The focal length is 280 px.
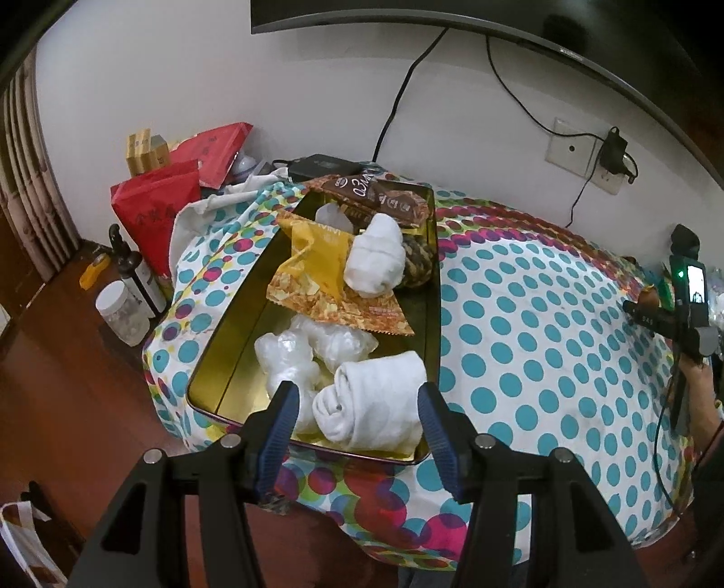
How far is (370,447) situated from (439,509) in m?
0.076

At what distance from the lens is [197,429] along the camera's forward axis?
7.16 inches

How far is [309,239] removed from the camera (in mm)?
201

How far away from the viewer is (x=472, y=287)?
0.290 m

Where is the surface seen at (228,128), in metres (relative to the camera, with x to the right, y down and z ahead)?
(-0.272, -0.388, 0.445)

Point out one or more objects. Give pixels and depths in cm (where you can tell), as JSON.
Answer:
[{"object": "dark bottle", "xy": [135, 271], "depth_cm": 34.6}, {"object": "plastic jar", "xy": [121, 311], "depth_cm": 34.1}, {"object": "yellow snack wrapper", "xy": [316, 267], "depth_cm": 20.3}, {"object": "brown chocolate pack", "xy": [375, 194], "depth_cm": 25.2}, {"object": "stand", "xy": [688, 289]}, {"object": "gold tin box", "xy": [217, 334], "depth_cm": 17.6}]

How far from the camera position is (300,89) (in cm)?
39.3

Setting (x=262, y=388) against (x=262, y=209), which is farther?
(x=262, y=209)

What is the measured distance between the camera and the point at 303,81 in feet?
1.242

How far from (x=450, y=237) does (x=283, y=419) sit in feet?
1.082

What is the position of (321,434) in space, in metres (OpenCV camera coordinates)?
(-0.025, 0.084, 0.177)

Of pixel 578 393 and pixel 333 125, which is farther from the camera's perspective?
pixel 333 125

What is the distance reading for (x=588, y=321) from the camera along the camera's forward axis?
260 mm

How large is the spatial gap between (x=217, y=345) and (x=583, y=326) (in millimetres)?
381

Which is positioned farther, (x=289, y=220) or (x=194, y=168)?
(x=194, y=168)

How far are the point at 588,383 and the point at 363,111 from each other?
0.528m

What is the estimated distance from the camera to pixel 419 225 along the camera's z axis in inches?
9.11

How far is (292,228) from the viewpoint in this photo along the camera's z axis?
0.699 ft
